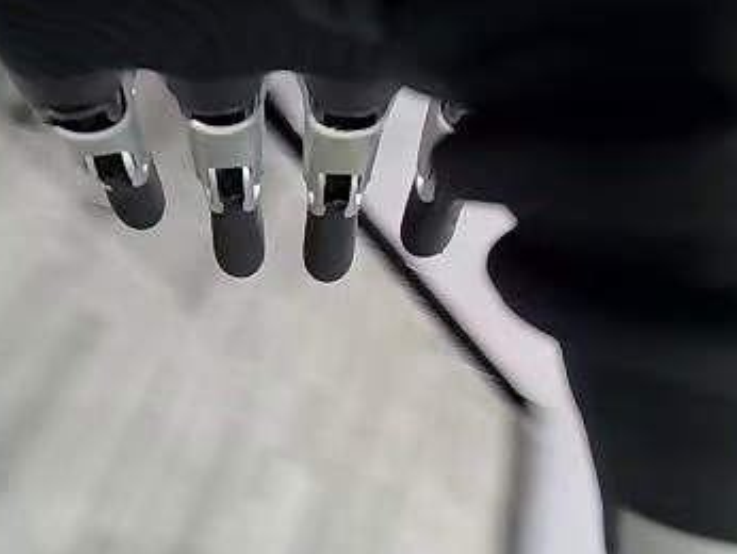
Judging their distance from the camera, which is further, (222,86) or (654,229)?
(222,86)

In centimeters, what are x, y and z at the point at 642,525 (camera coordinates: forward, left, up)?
(7.5, -3.0, -2.8)

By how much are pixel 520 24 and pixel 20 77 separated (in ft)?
0.247

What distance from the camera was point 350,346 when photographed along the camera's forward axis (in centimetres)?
108.2

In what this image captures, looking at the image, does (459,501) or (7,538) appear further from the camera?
(459,501)

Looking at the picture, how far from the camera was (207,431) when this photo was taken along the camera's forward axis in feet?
2.565

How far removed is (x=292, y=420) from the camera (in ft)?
2.989

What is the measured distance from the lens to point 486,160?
0.228 feet

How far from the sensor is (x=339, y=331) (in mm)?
1067

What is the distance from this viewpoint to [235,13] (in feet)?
0.248

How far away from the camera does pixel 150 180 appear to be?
0.168 metres

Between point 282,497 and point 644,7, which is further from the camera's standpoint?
point 282,497

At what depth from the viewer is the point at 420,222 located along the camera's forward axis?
18.1 centimetres

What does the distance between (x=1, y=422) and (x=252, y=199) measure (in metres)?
0.540

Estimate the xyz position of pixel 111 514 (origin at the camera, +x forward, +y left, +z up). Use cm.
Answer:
(64.4, 26.6, -24.6)

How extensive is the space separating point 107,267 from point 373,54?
0.735m

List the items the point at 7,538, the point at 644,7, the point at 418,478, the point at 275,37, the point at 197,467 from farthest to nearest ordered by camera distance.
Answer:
1. the point at 418,478
2. the point at 197,467
3. the point at 7,538
4. the point at 275,37
5. the point at 644,7

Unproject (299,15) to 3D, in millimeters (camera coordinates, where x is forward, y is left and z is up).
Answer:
(73, 8, 27)

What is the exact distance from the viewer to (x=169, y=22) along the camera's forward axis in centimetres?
7.8

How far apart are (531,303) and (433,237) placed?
10.9cm

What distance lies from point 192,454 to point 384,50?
2.464 ft

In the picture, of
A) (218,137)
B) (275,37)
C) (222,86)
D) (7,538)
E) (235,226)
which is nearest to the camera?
(275,37)

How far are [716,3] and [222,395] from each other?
32.14 inches
